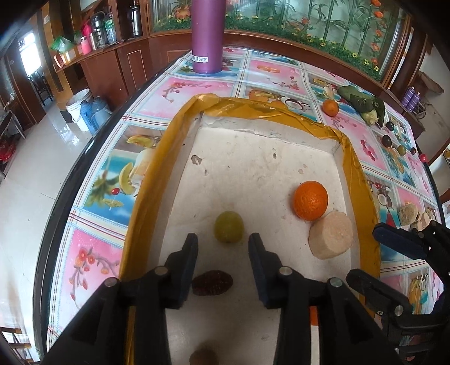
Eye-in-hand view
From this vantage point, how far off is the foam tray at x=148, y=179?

Roughly 10.5 cm.

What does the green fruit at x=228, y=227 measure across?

Roughly 2.4 cm.

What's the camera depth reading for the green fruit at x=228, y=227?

Roughly 13.2 cm.

